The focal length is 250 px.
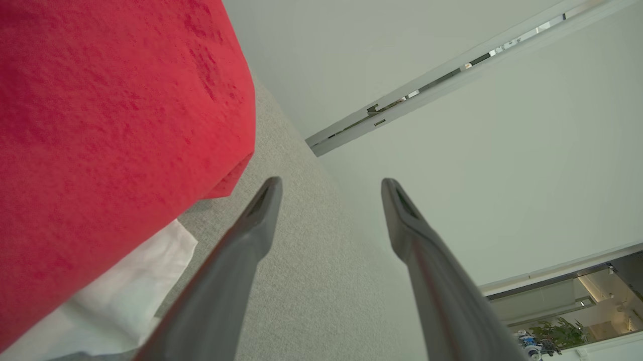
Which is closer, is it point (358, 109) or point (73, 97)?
point (73, 97)

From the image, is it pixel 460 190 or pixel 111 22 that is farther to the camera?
pixel 460 190

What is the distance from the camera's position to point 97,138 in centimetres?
12.0

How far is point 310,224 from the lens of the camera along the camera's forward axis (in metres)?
0.34

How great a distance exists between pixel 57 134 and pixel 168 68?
65 millimetres

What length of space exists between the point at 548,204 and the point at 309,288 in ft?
3.43

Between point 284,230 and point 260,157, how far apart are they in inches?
3.71

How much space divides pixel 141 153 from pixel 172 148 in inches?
0.61

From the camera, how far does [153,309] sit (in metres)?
0.12

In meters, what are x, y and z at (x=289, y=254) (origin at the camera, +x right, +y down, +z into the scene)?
(-0.036, 0.092, 0.276)

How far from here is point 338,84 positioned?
0.70 metres

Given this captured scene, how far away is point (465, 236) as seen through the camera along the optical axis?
99.2cm

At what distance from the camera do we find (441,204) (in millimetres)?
909

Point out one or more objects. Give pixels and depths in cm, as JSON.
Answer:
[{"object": "red cloth", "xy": [110, 130], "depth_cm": 12.4}]

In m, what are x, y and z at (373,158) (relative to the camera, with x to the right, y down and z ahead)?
(0.177, -0.048, 0.824)

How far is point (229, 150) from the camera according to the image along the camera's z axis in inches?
6.54

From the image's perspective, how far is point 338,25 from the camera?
62.0 centimetres
